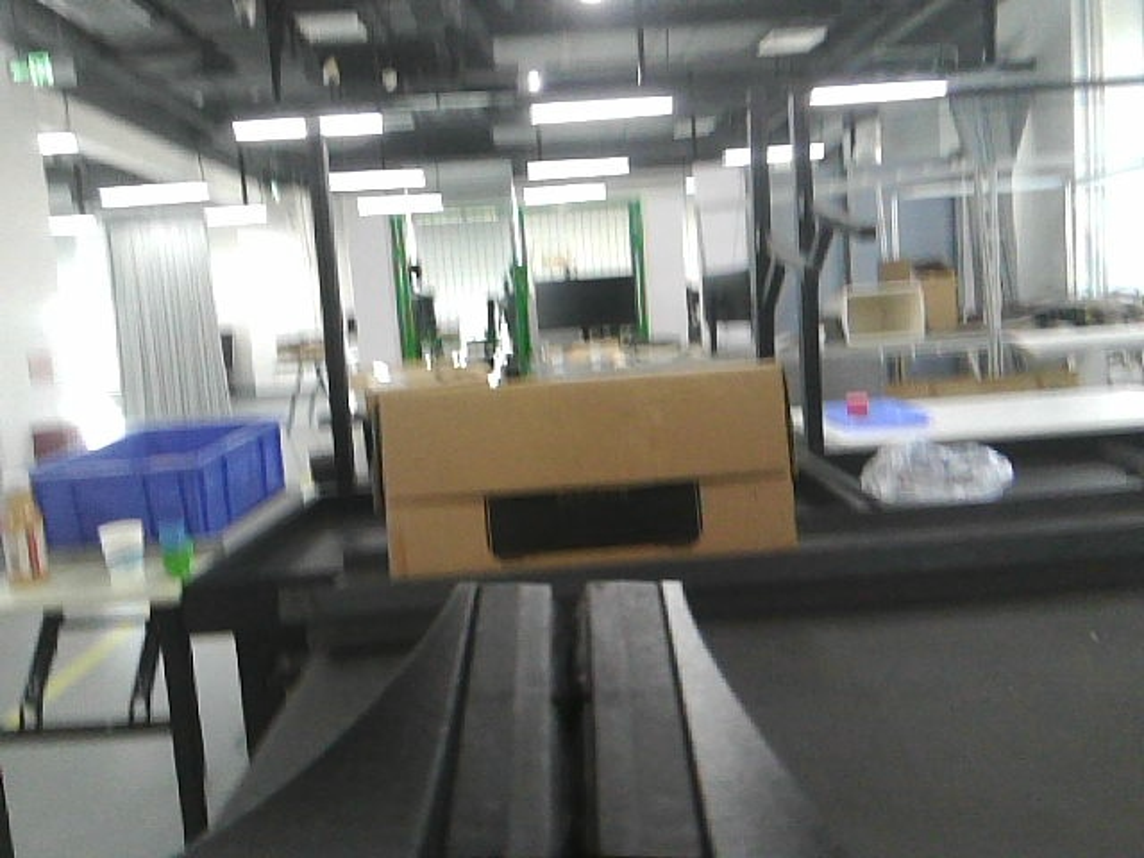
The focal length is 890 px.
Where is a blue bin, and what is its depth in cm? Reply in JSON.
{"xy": [201, 474], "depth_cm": 151.2}
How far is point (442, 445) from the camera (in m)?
0.978
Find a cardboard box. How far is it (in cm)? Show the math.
Pixel: (478, 456)
Opposite edges: (385, 485), (789, 452)
Size in pixels = √((789 − 385)² + (485 − 452)²) = 405 px
Actual size ≈ 44.9 cm
Distance = focal length × actual size ÷ size in pixels = 890 × 44.9 ÷ 405 = 98.7 cm
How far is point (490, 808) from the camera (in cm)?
7.1
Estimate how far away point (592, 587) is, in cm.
10.1
